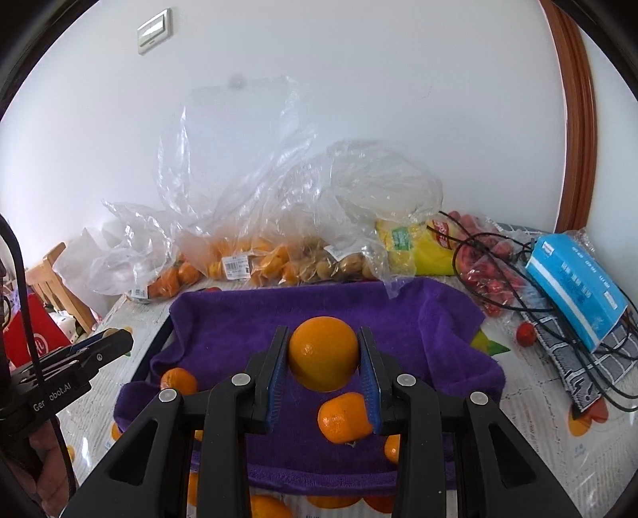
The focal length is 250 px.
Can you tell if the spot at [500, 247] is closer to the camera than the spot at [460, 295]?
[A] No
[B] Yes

[A]

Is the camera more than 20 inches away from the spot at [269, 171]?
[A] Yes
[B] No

[B]

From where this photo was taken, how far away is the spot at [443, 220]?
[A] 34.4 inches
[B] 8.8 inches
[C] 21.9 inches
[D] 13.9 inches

[D]

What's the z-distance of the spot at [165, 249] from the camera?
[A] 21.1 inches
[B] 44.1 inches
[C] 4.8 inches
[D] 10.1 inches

[D]

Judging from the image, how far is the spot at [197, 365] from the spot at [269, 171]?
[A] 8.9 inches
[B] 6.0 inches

[A]

